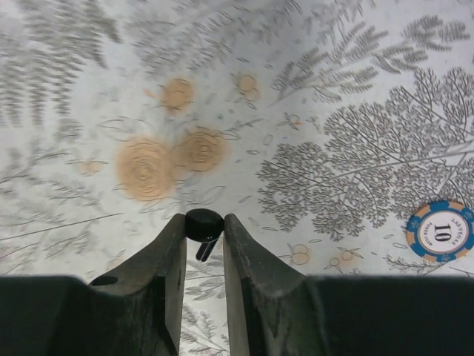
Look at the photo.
How far does the camera sit from the blue poker chip (metres)? -> 0.195 metres
Can I get the width of the blue poker chip (metres)? -> 0.040 metres
What is the distance between the camera and the flower-printed cloth (metres)? -> 0.197 metres
